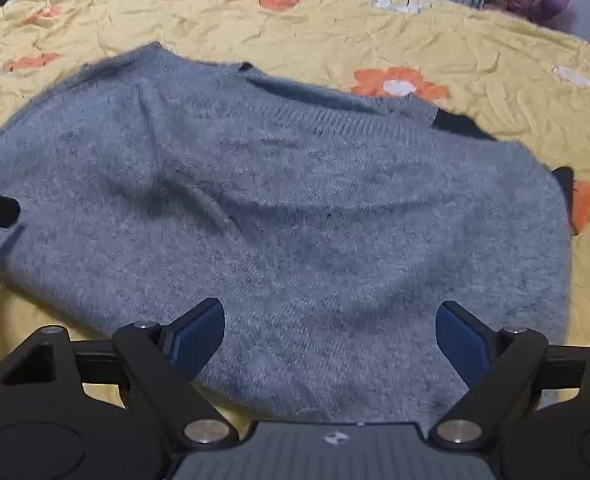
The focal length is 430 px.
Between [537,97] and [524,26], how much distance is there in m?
0.286

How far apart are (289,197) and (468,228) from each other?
0.104 metres

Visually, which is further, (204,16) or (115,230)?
(204,16)

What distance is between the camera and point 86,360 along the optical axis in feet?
0.278

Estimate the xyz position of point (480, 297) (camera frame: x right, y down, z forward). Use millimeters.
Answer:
(96, 31, 208)

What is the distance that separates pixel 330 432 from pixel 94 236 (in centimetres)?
22.9

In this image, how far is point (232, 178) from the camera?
253 mm

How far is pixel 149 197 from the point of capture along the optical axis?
25.8 centimetres

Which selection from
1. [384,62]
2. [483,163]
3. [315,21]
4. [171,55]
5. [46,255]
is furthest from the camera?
[315,21]

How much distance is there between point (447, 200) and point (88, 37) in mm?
496

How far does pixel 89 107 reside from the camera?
1.027 feet

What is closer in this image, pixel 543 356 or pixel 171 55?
pixel 543 356

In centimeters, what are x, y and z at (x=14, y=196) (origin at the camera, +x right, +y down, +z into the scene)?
(-20.1, -2.6, 25.9)

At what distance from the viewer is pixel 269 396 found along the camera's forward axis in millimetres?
173

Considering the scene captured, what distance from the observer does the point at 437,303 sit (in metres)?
0.209

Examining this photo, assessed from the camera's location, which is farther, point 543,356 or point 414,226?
point 414,226

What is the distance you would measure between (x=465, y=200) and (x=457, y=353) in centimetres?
14.9

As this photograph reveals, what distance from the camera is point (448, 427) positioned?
58 mm

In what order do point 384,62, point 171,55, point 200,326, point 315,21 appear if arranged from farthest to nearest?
point 315,21
point 384,62
point 171,55
point 200,326

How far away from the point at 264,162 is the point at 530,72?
0.398 m

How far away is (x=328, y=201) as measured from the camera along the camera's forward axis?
0.247 m

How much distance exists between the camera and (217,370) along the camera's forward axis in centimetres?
18.2

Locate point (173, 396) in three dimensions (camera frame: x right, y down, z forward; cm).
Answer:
(-2.1, 2.7, 6.9)
